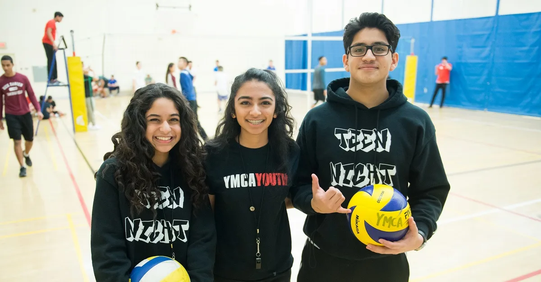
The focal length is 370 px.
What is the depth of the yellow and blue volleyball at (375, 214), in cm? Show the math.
Edges: (347, 215), (411, 214)
Actual size ≈ 27.9 cm
Apparent size = √((411 - 347)² + (215 - 214)²) = 64 px
Depth = focal length × actual size / apparent size = 370 × 27.9 / 64 = 161.3 cm
